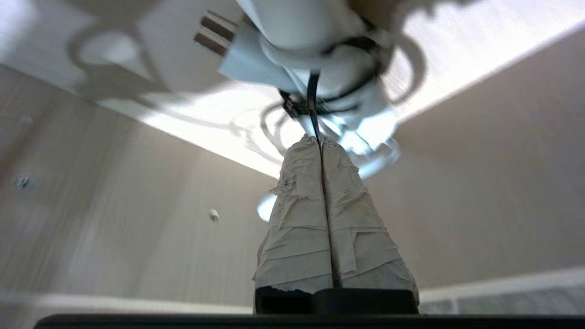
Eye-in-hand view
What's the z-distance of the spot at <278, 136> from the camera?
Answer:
9 in
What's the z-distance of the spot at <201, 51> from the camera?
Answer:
6 in
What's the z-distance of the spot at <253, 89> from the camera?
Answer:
7 in
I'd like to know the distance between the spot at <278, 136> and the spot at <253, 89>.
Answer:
2 in
